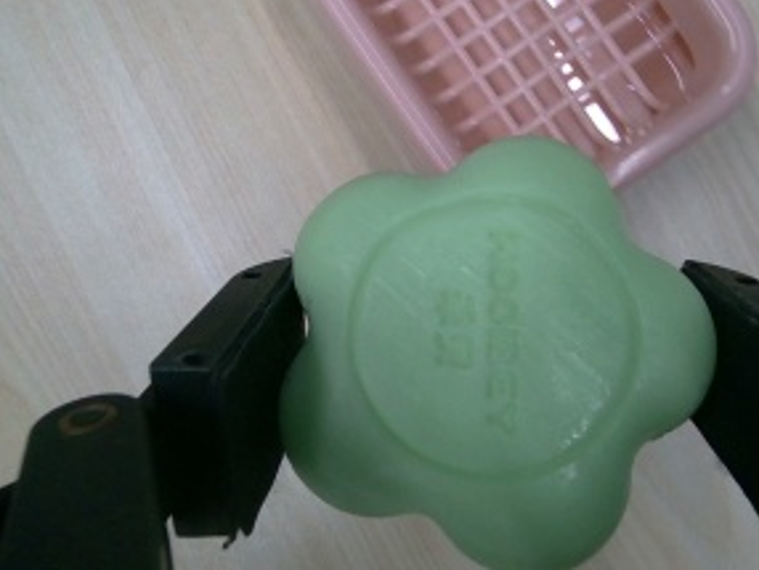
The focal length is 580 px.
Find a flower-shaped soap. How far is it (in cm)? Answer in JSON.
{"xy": [505, 359], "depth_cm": 7.1}
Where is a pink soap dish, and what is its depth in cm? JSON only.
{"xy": [563, 35], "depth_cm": 15.9}
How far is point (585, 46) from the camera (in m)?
0.159
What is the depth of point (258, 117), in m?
0.172
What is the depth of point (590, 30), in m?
0.159
